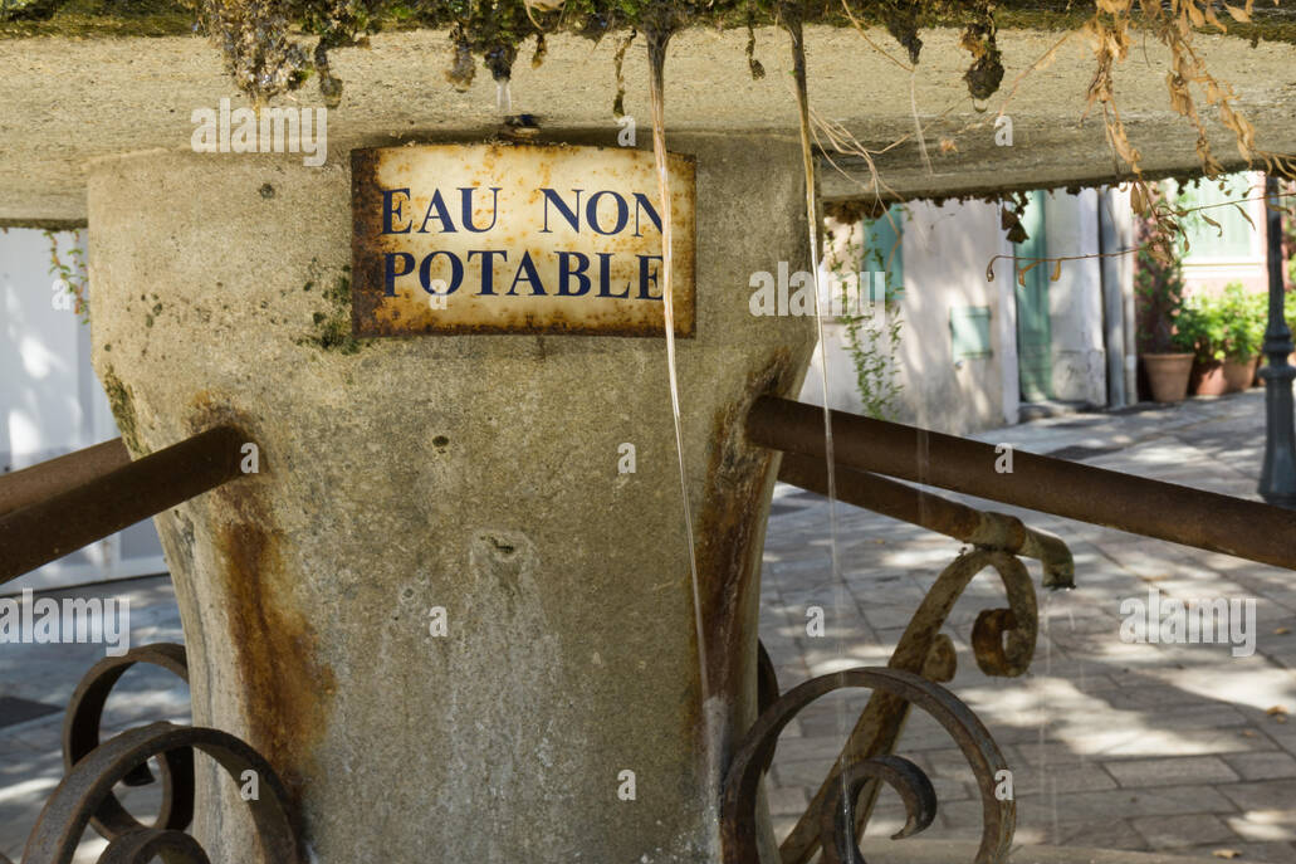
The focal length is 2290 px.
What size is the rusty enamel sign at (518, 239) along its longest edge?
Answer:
0.20m.
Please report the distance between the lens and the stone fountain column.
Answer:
1.37m.
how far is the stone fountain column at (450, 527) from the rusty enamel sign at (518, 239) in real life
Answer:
0.18m.
